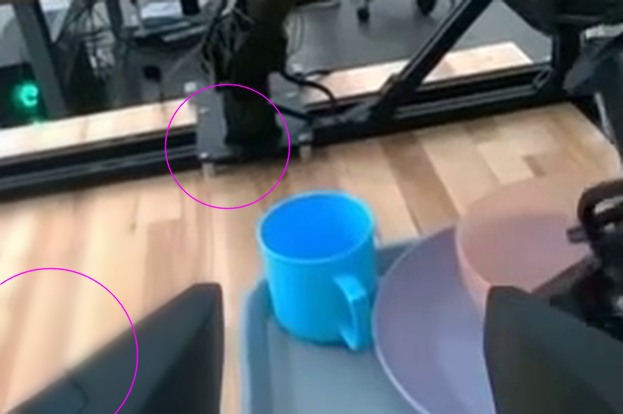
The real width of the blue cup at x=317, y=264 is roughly 82mm.
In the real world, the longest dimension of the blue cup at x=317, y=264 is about 115mm.
